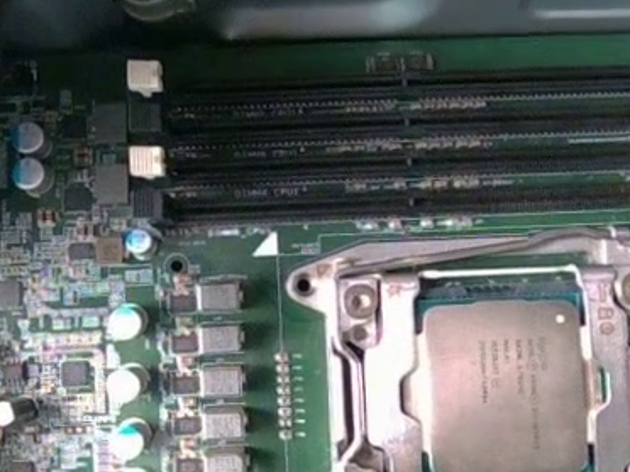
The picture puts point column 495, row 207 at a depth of 6.8 inches.
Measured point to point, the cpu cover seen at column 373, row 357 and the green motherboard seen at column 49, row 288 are 3.3 inches apart.
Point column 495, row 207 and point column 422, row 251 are 0.9 inches apart.
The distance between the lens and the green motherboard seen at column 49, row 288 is 6.6 inches.
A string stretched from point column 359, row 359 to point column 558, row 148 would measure 2.9 inches.
